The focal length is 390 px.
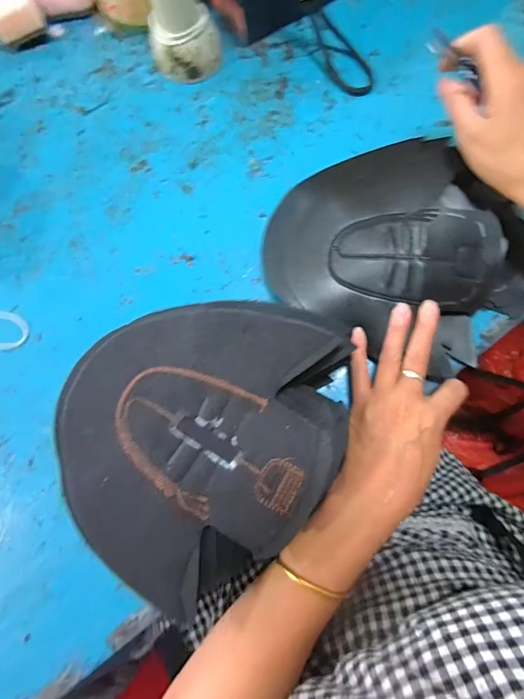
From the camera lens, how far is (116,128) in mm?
413

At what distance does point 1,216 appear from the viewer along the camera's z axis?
40.5cm

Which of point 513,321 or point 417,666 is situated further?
point 513,321

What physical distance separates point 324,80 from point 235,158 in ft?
0.428

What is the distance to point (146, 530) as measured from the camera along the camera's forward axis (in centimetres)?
26.2

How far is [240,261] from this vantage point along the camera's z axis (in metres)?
0.369

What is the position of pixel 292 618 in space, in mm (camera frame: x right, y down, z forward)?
(22, 171, 255)

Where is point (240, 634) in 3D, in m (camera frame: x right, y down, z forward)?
(-0.011, 0.186, 0.267)

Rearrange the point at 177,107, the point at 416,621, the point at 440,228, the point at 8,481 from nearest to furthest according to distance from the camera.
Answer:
the point at 416,621
the point at 440,228
the point at 8,481
the point at 177,107

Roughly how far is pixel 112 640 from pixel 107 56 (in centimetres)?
54.8

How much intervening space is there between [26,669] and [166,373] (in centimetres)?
25.1

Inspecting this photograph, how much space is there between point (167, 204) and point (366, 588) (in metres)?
0.384

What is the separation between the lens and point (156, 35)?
1.270 feet

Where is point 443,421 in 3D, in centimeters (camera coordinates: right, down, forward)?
(13.7, 5.3, 27.9)

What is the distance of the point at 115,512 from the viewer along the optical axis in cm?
26.5

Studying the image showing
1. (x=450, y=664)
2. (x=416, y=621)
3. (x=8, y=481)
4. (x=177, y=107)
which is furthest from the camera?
(x=177, y=107)

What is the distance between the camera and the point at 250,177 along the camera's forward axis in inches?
15.00

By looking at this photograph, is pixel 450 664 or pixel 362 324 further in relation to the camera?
pixel 362 324

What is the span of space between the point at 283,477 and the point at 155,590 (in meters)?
0.103

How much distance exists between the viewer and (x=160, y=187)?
394 mm

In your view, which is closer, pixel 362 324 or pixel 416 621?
pixel 416 621

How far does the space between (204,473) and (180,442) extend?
0.026m

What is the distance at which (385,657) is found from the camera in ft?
0.749
